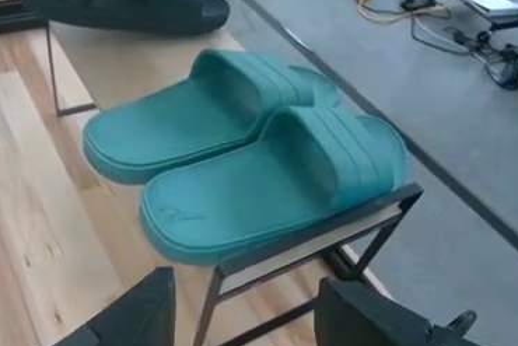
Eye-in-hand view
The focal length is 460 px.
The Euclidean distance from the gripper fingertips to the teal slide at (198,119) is 318 mm.
